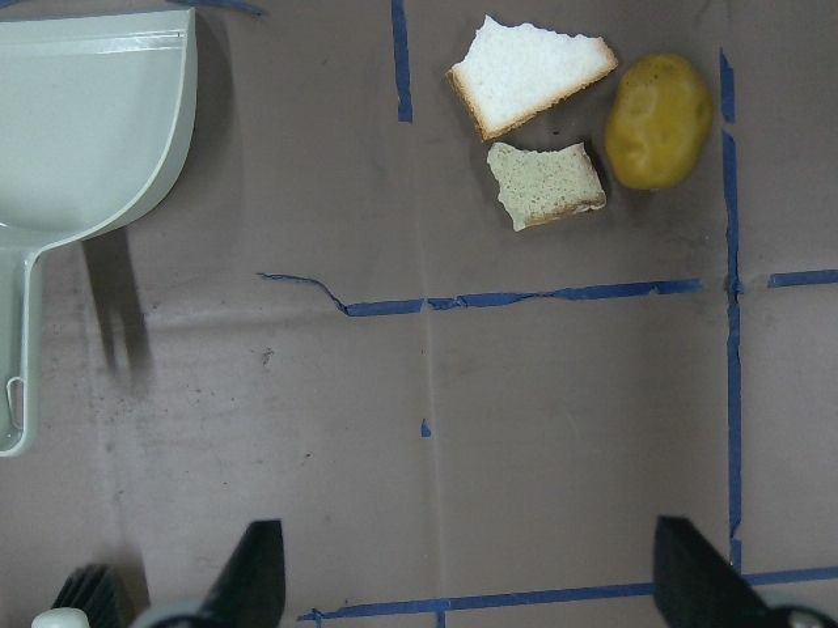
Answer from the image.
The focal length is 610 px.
the white dustpan horizontal offset from tool tip	247 mm left.
the white dustpan ahead of fingertips along the gripper's axis	299 mm.
wrist cam up-down from the tool axis to the white dustpan	187 mm up.
